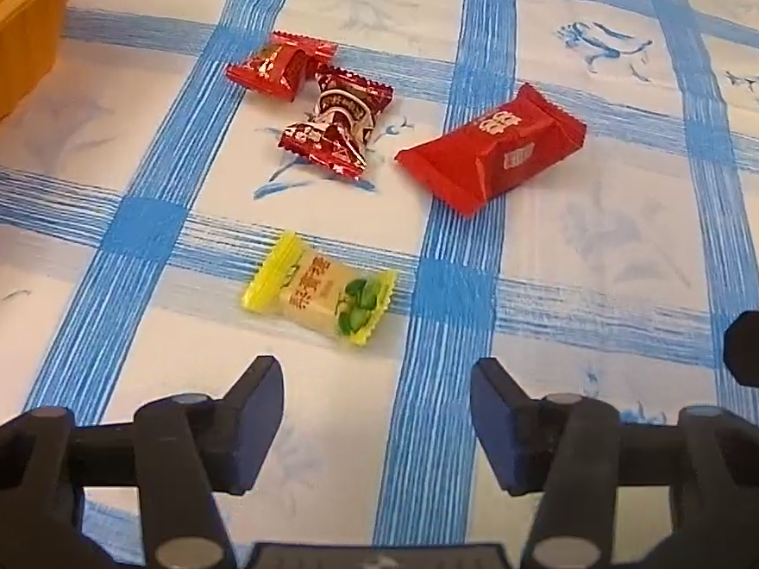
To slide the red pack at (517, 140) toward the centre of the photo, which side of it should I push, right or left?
right
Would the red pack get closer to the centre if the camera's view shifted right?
yes
